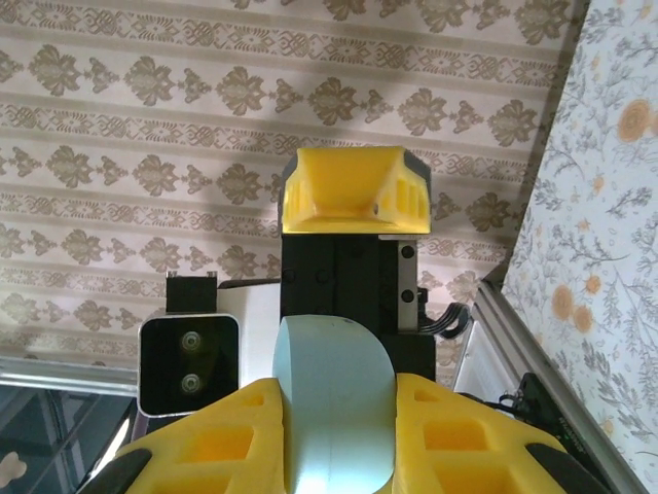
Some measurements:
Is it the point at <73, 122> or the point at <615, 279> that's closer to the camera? the point at <615, 279>
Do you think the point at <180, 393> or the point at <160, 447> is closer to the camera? the point at <160, 447>
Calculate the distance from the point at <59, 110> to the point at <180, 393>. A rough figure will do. 62 centimetres
